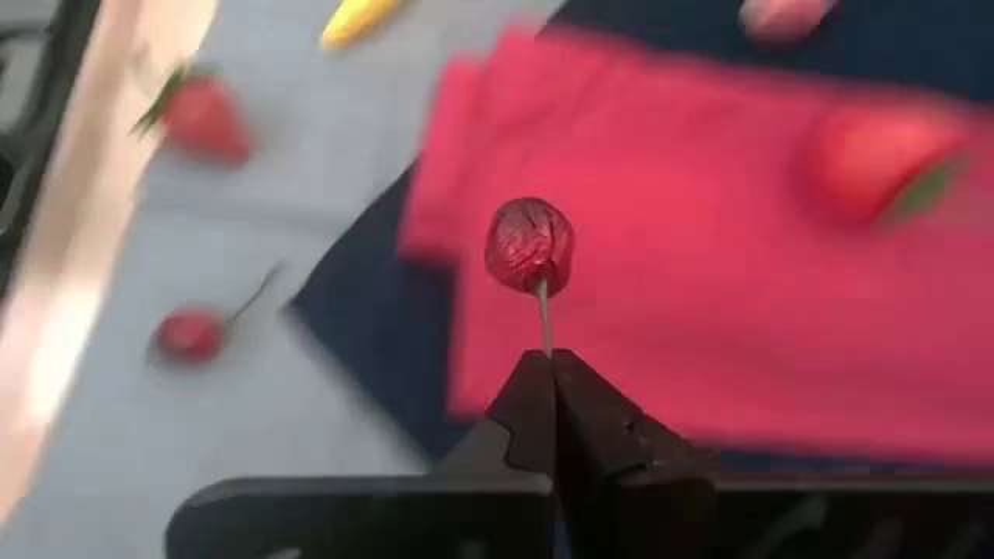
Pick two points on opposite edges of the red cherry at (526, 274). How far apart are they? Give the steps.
Physical span ≈ 1.9 cm
Endpoints: (486, 268), (568, 281)
Apparent span = sqrt((568 - 486)^2 + (281 - 268)^2) = 83 px
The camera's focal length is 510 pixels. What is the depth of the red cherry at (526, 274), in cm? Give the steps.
Depth = focal length * physical span / apparent span = 510 * 1.9 / 83 = 11.7 cm
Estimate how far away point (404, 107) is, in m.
0.218
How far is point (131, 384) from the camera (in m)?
0.191
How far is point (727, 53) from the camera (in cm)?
21.4
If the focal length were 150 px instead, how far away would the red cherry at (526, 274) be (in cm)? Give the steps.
Depth = focal length * physical span / apparent span = 150 * 1.9 / 83 = 3.4 cm
